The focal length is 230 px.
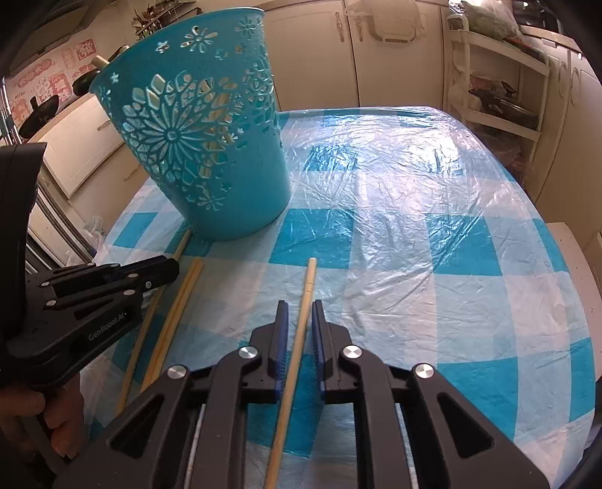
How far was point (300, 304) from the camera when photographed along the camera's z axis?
13.5cm

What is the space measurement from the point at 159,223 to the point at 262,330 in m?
0.20

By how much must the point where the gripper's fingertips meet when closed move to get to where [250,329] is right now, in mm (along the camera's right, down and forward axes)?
(-31, 10, 1)

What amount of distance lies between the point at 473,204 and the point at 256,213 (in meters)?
0.18

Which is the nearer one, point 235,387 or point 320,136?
point 235,387

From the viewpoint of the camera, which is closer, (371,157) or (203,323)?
(203,323)

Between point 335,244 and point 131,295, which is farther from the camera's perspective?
point 335,244

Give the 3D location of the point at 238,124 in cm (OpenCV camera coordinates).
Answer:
(-3.6, -7.3, 11.6)

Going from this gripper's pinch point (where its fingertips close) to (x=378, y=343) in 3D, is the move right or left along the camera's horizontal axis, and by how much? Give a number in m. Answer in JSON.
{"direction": "right", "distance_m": 0.040}

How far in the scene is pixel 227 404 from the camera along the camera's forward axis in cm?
5.3

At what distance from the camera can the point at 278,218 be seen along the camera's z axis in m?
0.19

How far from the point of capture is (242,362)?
0.237 feet

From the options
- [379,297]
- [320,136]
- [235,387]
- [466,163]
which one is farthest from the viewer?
[320,136]

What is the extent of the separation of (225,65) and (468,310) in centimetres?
19.0

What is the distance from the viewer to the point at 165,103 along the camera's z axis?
84 mm

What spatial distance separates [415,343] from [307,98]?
3.465 ft

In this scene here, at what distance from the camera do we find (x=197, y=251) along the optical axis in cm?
18.2

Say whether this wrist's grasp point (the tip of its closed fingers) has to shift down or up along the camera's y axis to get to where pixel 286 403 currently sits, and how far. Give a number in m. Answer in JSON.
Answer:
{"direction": "down", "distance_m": 0.039}

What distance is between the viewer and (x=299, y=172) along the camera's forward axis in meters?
0.22

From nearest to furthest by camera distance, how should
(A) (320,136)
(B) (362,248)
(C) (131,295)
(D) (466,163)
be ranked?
(C) (131,295)
(B) (362,248)
(D) (466,163)
(A) (320,136)

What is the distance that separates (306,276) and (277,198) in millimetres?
68

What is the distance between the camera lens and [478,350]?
3.52 inches

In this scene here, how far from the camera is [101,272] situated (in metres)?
0.12

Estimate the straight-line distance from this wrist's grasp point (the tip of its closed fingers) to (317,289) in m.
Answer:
0.02

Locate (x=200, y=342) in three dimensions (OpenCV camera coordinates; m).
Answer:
(-0.063, 0.057, 0.130)

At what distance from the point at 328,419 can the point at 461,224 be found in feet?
0.52

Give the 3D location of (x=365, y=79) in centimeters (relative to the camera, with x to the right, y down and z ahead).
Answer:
(26.5, -69.7, 71.9)
